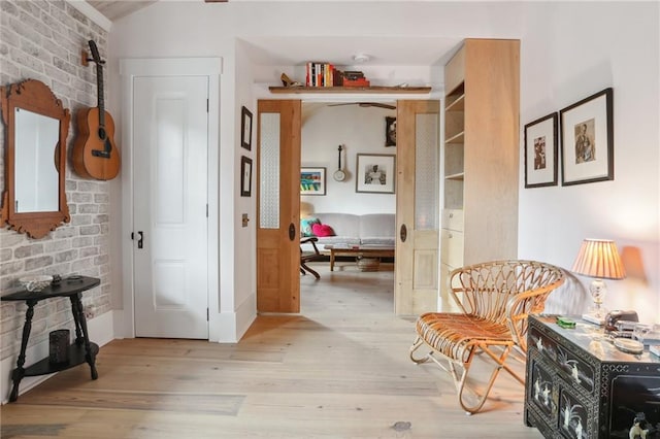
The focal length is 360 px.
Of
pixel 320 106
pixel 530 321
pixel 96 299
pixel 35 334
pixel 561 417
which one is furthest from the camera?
pixel 320 106

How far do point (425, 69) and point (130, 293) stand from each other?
3.47m

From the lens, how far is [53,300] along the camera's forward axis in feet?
8.15

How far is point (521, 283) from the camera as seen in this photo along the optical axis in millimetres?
2742

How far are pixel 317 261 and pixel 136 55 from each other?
472 centimetres

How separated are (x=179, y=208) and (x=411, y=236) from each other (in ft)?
7.44

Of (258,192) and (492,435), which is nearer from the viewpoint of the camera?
(492,435)

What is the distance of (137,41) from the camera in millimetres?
3025

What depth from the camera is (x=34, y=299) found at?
2074 mm

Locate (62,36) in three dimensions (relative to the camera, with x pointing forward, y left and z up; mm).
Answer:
(2549, 1878, 1284)

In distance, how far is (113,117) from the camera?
9.99 feet

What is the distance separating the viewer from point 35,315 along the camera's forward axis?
234 cm

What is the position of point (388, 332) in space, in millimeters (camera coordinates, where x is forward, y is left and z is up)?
(3340, -536, -1038)

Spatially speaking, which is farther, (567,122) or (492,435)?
(567,122)

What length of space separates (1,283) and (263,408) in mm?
1681

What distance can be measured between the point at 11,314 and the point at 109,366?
2.35 feet

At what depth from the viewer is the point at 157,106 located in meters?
3.03

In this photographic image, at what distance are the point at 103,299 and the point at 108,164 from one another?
43.9 inches

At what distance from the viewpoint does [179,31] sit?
3.00 m

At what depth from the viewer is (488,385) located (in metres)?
2.23

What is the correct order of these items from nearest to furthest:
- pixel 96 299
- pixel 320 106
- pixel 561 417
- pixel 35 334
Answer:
pixel 561 417 < pixel 35 334 < pixel 96 299 < pixel 320 106

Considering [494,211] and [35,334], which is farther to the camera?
[494,211]

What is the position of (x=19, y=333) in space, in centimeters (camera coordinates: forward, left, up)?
(222, 190, -70)
